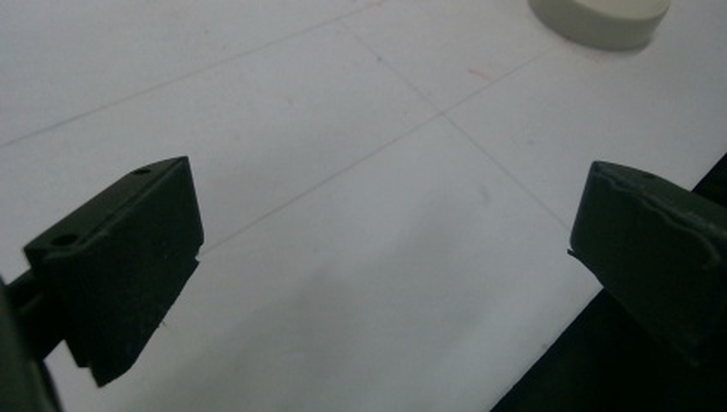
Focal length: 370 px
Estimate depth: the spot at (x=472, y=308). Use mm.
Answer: Approximately 142 mm.
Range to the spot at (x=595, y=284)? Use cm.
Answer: Depth: 15.4 cm.
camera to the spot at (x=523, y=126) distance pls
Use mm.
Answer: It's 195 mm away.
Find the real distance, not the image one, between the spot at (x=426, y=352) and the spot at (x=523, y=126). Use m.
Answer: Estimated: 0.129 m.
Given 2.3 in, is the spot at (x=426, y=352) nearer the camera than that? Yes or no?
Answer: No
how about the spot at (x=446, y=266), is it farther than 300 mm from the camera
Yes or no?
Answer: No
